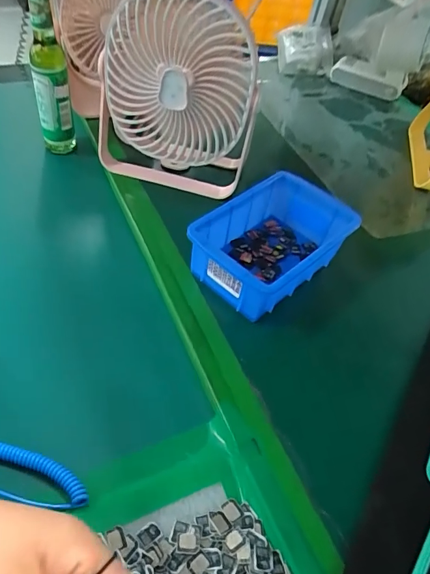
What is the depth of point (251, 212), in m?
0.35
